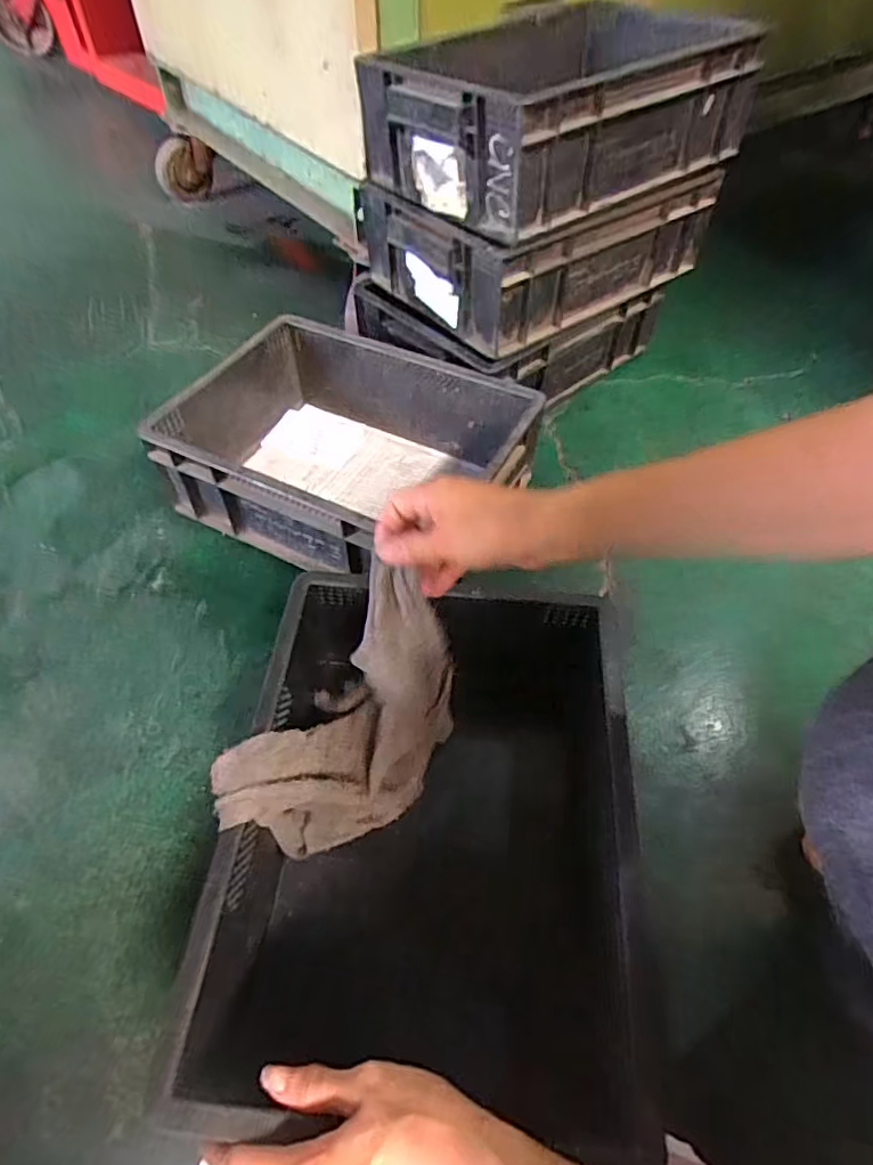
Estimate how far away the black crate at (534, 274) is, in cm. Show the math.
Edges: (361, 215), (718, 199)
True span ~ 41.9 cm
Apparent span = sqrt((718 - 361)**2 + (215 - 199)**2) = 357 px
Focal length ~ 640 px
Distance = focal length * true span / apparent span = 640 * 41.9 / 357 = 75.1 cm
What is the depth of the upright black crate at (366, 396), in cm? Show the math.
Edges: (196, 380), (526, 483)
True span ~ 36.8 cm
Apparent span = sqrt((526 - 196)**2 + (483 - 380)**2) = 346 px
Distance = focal length * true span / apparent span = 640 * 36.8 / 346 = 68.1 cm
